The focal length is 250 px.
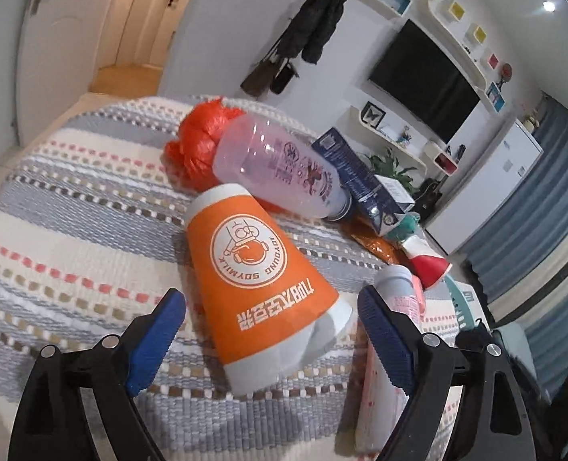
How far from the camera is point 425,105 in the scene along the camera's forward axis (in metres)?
1.625

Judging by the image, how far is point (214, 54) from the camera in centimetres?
130.9

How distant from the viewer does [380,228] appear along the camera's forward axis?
247mm

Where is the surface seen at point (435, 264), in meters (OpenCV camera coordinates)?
(0.198, 0.046, 0.277)

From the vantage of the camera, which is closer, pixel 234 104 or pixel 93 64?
pixel 234 104

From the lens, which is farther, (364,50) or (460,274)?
(460,274)

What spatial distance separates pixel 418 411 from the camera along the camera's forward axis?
4.4 centimetres

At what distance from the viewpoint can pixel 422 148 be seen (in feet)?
6.637

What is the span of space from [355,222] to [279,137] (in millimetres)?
157

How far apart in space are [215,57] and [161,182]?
163.0 centimetres

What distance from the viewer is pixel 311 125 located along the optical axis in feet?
5.906

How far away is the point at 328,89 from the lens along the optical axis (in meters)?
1.588

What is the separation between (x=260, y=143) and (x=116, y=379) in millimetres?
164

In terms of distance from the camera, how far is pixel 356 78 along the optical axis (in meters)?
1.529

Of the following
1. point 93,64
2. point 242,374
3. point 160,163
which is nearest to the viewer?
point 242,374

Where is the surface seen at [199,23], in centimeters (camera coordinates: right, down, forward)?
(-54.2, -136.6, 112.4)

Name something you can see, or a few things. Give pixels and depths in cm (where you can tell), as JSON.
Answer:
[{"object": "clear plastic bottle", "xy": [280, 168]}, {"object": "striped cloth", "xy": [71, 240], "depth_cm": 12.4}, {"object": "orange bag", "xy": [195, 148], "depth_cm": 18.7}, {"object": "dark blue carton", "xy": [364, 184], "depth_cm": 25.7}, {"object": "red cup", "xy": [429, 264], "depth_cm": 27.9}, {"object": "orange paper cup", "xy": [256, 276], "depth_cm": 12.9}]

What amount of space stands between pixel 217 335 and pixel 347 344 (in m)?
0.117
